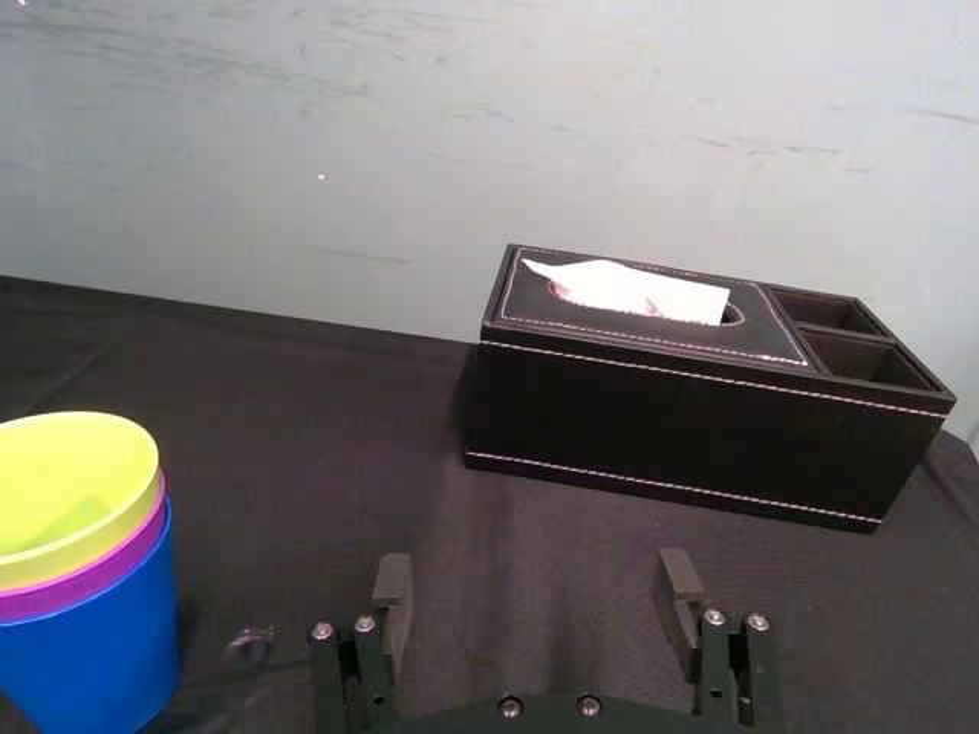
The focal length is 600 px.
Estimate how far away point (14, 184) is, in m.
0.74
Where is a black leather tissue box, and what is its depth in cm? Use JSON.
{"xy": [696, 390], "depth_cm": 30.8}
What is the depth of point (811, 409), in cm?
30.5
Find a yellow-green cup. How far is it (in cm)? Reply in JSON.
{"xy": [69, 476], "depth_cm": 19.8}
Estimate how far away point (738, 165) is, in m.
0.62
